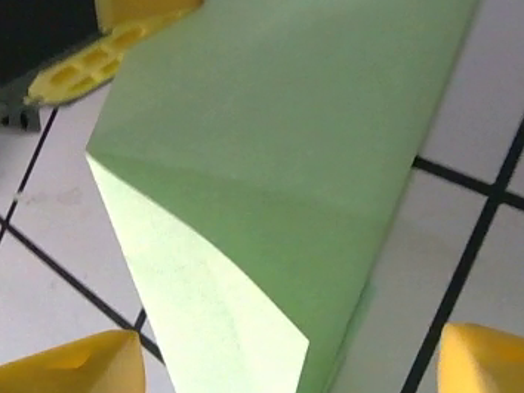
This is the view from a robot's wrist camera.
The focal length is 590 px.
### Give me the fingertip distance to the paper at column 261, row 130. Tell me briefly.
Around 106 millimetres, I'd say.

